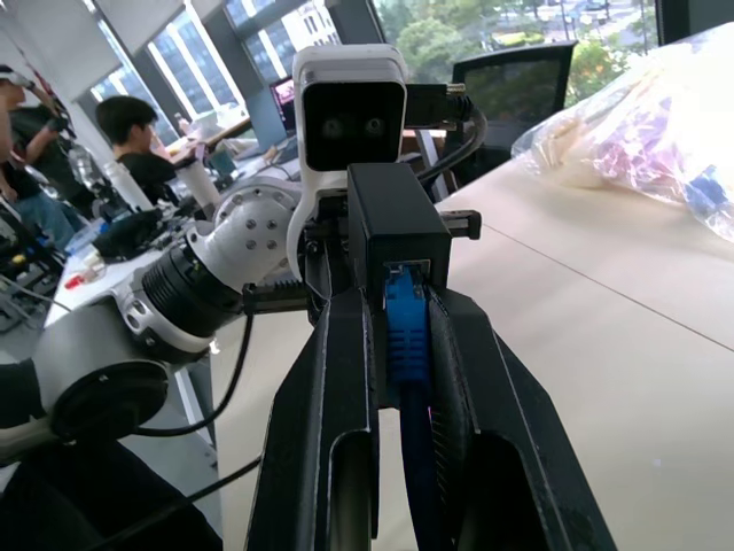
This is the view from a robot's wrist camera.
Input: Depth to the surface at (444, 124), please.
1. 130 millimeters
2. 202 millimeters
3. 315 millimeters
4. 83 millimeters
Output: 2
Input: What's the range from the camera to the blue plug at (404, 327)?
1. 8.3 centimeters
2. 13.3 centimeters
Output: 1
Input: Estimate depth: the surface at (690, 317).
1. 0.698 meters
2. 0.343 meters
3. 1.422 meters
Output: 2
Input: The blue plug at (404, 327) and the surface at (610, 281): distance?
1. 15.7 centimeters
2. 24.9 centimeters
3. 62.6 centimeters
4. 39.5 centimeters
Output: 4
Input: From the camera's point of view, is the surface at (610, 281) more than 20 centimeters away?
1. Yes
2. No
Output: 1
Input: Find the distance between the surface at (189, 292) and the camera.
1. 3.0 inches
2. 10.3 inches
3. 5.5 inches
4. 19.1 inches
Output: 2
